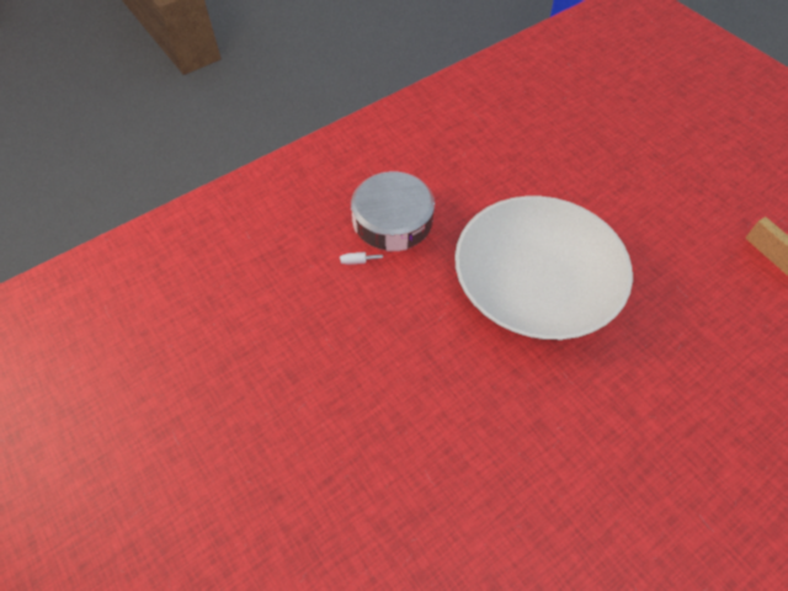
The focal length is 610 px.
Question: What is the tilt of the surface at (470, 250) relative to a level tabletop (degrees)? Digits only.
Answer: 48

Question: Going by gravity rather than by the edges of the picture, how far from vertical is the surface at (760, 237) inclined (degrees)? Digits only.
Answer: 0

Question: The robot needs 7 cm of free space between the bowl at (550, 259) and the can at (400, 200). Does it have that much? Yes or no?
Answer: No

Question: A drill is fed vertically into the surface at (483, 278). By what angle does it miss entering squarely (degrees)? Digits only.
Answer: 32

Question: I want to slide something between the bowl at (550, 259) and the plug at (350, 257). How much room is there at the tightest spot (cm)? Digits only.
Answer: 8

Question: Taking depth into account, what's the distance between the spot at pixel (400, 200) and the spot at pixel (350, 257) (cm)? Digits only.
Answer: 8

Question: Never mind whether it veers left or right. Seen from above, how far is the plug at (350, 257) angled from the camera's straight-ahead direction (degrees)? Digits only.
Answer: 85

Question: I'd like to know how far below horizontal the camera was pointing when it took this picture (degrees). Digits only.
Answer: 57

